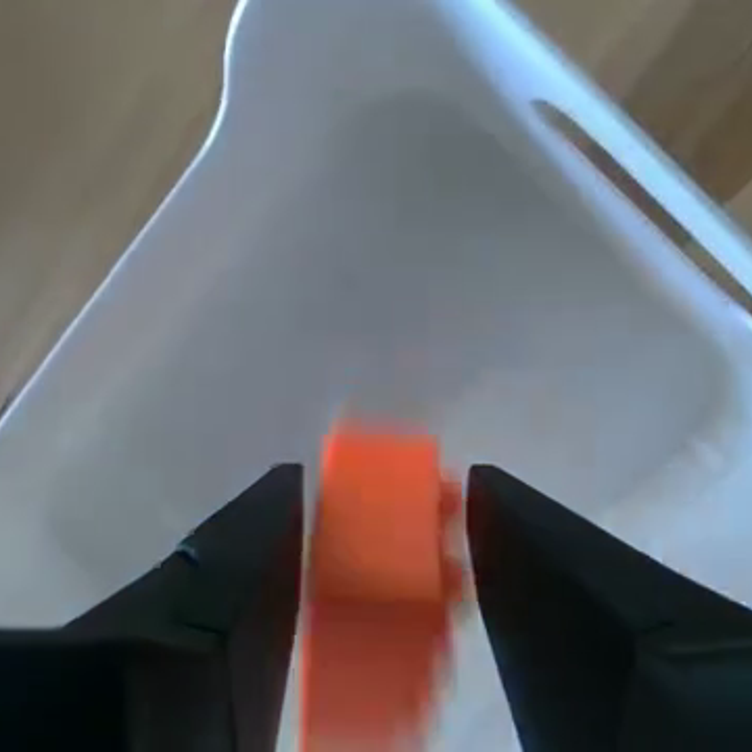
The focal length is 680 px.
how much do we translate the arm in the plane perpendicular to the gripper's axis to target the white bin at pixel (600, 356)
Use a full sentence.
Before approaching the white bin at pixel (600, 356), the arm must first move 0.059 m to the right and 0.002 m up.

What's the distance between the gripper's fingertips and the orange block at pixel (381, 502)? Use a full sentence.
From the end effector fingertips to the orange block at pixel (381, 502) it is 0.004 m.

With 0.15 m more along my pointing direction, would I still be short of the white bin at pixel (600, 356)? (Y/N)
N

